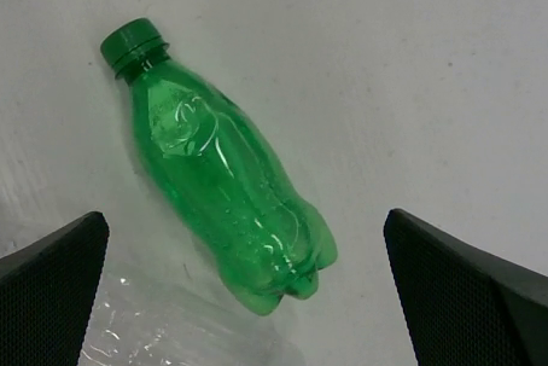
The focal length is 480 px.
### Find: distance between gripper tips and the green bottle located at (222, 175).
80 millimetres.

